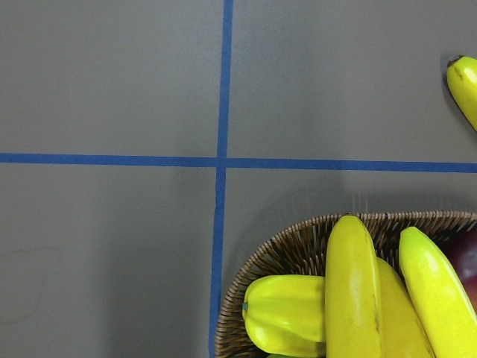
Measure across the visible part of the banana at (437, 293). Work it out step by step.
True size ≈ 3.4 cm
Edges: (414, 304), (460, 284)
Size in the image = √((460 − 414)² + (304 − 284)²) = 50 px
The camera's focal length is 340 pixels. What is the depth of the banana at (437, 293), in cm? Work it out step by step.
Distance from the camera = focal length × true size ÷ size in the image = 340 × 3.4 ÷ 50 = 23.1 cm
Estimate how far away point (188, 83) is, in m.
0.357
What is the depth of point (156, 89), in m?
0.355
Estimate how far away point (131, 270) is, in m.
0.332
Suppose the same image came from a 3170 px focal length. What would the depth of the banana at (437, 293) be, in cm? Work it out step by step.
Distance from the camera = focal length × true size ÷ size in the image = 3170 × 3.4 ÷ 50 = 215.6 cm
